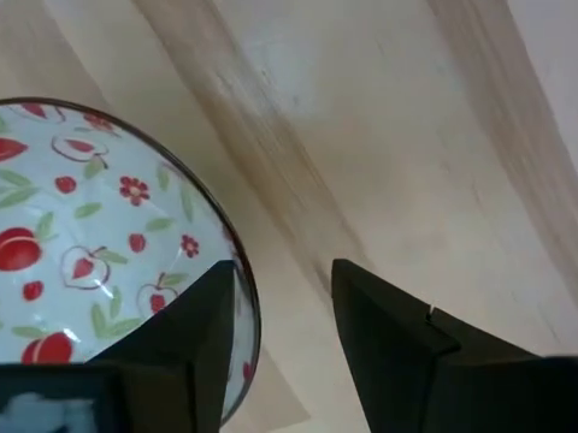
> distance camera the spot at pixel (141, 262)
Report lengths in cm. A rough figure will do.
I'd estimate 12 centimeters.
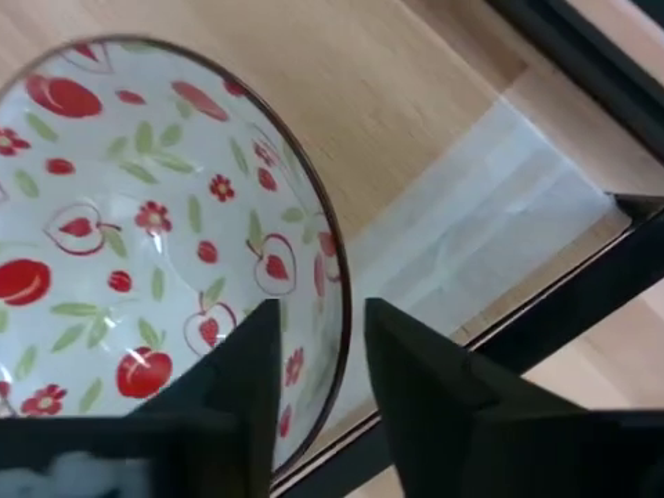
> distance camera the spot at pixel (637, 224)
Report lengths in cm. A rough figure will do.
I'd estimate 10 centimeters.
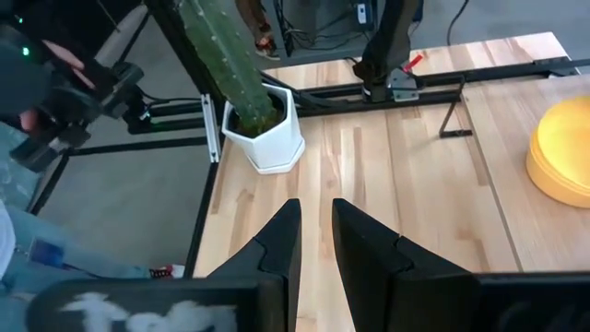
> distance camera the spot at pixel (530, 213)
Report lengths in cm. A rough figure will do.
I'd estimate 34 centimeters.
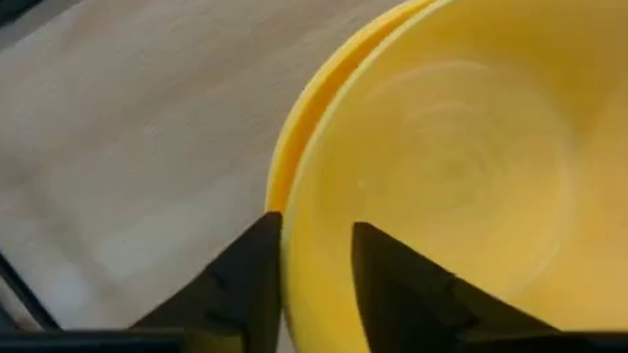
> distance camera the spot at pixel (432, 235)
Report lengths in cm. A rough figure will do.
I'd estimate 15 centimeters.
